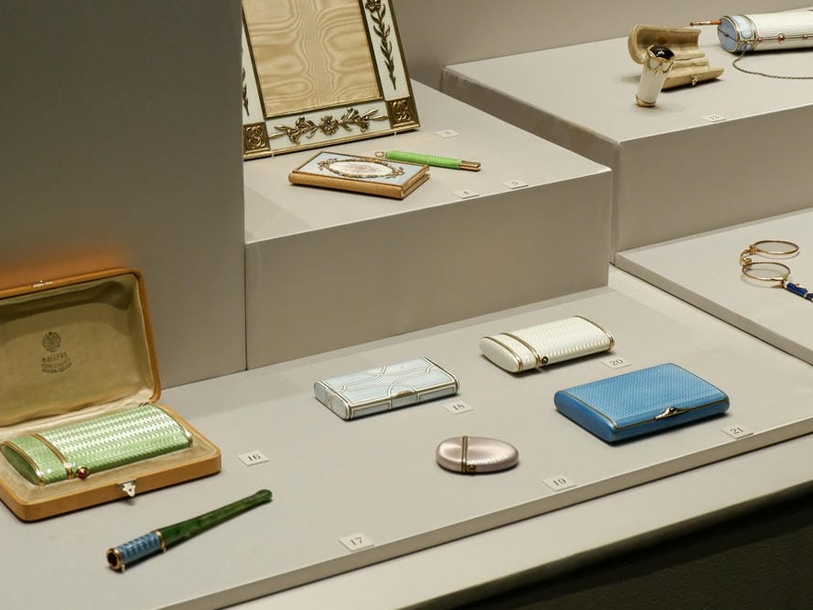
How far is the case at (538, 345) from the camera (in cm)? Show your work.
Opposite edges: (486, 358), (607, 331)
Real size ~ 8.5 cm
Size in pixels = sqrt((607 - 486)**2 + (358 - 331)**2) = 124 px
Focal length ~ 1780 px
Distance from the camera = focal length * real size / size in pixels = 1780 * 8.5 / 124 = 122.0 cm
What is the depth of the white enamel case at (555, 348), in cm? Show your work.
Opposite edges: (486, 359), (607, 331)
Real size ~ 8.5 cm
Size in pixels = sqrt((607 - 486)**2 + (359 - 331)**2) = 124 px
Distance from the camera = focal length * real size / size in pixels = 1780 * 8.5 / 124 = 122.0 cm
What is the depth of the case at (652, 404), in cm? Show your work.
Opposite edges: (572, 421), (714, 385)
Real size ~ 9.2 cm
Size in pixels = sqrt((714 - 572)**2 + (421 - 385)**2) = 146 px
Distance from the camera = focal length * real size / size in pixels = 1780 * 9.2 / 146 = 112.2 cm
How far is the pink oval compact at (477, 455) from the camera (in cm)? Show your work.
Opposite edges: (435, 455), (518, 455)
Real size ~ 5.0 cm
Size in pixels = 518 - 435 = 83 px
Distance from the camera = focal length * real size / size in pixels = 1780 * 5.0 / 83 = 107.2 cm
